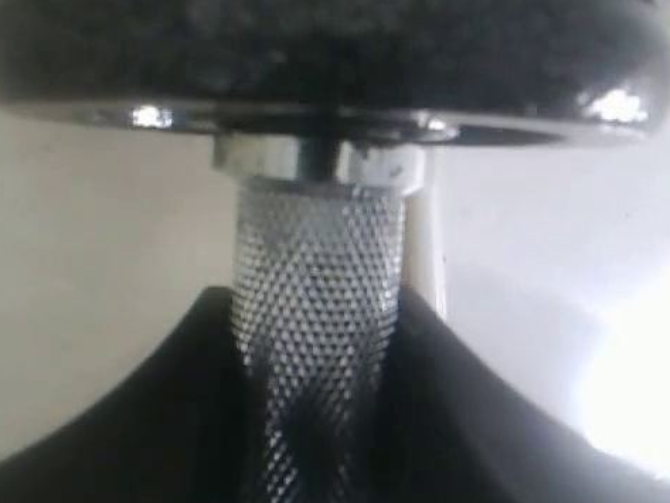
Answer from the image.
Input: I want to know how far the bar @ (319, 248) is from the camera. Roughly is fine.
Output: The camera is separated from the bar @ (319, 248) by 9 centimetres.
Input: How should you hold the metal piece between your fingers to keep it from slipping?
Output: Grip it firmly around its knurled section and keep it upright as you move.
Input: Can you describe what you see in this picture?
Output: A knurled silver metal bar with a smooth collar sits between two dark gripper fingers, beneath a glossy black rounded object, against a pale background with a bright glare at the right.
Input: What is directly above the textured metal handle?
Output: A shiny black rounded object
